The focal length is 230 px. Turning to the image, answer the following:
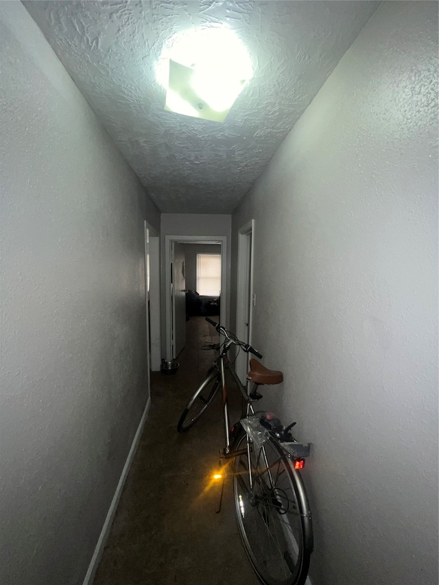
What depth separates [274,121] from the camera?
123 centimetres

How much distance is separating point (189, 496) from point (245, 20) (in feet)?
8.06

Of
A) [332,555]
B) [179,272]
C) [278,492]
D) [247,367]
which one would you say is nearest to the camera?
[332,555]

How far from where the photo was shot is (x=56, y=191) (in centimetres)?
85

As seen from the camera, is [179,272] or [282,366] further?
[179,272]

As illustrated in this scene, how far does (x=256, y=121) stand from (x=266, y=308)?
1.20 meters

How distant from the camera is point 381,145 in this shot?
27.2 inches

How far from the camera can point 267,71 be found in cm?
89

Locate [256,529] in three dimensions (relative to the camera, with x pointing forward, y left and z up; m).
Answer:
(1.36, -0.22, -1.41)

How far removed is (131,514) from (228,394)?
159 cm

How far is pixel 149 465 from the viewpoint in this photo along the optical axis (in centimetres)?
185

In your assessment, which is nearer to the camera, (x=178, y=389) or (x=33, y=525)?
(x=33, y=525)

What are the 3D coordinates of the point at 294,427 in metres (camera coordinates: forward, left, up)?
(1.26, -0.41, -0.74)

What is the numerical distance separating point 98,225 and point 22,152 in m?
0.55

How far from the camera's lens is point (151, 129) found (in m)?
1.31

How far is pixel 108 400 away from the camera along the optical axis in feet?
4.54

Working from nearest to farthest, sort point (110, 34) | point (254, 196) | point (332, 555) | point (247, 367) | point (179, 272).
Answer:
point (110, 34), point (332, 555), point (254, 196), point (247, 367), point (179, 272)

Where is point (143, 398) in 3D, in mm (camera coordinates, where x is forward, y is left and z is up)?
(2352, 777, -1083)

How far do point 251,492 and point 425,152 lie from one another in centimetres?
173

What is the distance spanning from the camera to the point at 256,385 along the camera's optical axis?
1.48 metres

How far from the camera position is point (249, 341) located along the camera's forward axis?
2.27 meters

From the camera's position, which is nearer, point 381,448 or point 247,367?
point 381,448

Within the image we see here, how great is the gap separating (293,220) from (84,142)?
1.12m
